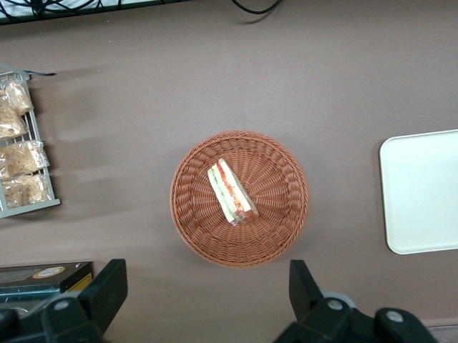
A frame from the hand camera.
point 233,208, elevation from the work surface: 98 mm
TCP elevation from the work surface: 475 mm
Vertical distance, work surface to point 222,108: 0 mm
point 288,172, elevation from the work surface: 38 mm
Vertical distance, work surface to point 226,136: 61 mm
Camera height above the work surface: 634 mm
